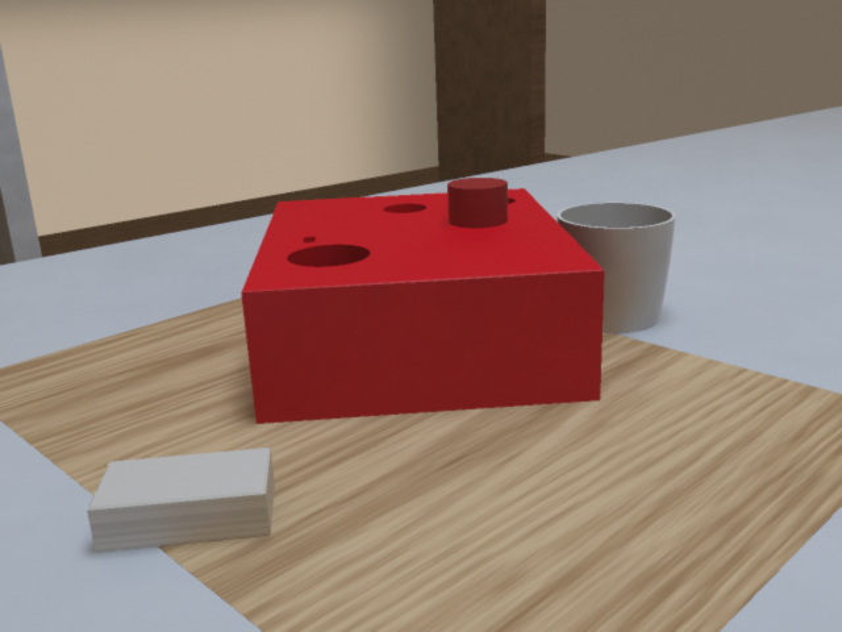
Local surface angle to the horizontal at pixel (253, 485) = 1°
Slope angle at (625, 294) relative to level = 84°
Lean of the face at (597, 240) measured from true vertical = 2°
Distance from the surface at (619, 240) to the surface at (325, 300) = 6.4 inches
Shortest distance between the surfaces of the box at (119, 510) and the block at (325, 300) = 2.2 inches
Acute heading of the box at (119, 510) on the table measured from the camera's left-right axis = 6°
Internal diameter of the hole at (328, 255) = 1.5 inches
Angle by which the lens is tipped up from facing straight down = 70°
